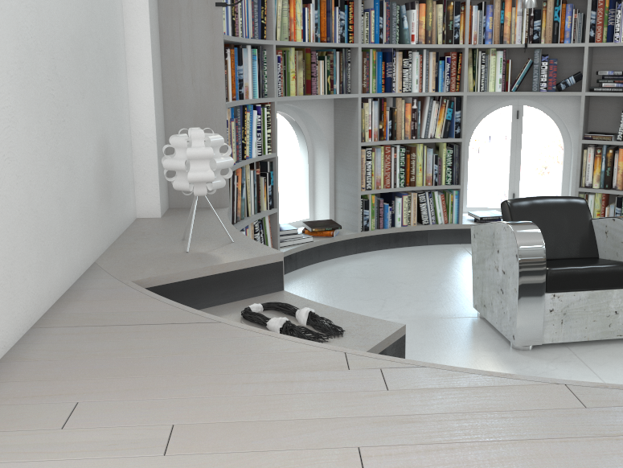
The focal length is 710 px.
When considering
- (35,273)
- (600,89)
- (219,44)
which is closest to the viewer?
(35,273)

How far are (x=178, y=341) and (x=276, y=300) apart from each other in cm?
94

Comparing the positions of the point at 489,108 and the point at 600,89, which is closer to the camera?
the point at 600,89

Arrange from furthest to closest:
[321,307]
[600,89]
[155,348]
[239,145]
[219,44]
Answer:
1. [600,89]
2. [239,145]
3. [219,44]
4. [321,307]
5. [155,348]

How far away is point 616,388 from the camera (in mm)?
1737

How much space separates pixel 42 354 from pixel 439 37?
450cm

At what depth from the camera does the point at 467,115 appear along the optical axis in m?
6.17

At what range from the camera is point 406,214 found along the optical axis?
19.5 feet

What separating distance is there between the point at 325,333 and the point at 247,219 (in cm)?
217

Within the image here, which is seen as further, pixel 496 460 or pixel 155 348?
pixel 155 348

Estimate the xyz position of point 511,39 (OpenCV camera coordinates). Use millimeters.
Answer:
(1624, -1575, 5713)

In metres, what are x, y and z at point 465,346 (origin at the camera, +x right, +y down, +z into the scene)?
(0.84, 0.61, 3.84)

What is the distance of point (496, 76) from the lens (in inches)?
229

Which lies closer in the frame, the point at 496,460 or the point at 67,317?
the point at 496,460

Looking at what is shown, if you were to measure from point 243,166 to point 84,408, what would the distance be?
3.12 m

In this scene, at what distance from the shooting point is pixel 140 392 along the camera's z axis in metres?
1.77

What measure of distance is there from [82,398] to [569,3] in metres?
5.36

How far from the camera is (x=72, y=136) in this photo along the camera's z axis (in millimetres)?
2705

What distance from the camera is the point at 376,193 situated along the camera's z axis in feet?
20.1

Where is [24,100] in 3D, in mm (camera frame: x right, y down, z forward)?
(-878, -408, 2205)

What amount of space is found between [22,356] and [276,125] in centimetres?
317

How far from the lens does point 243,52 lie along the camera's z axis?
180 inches

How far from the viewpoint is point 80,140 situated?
2.81m
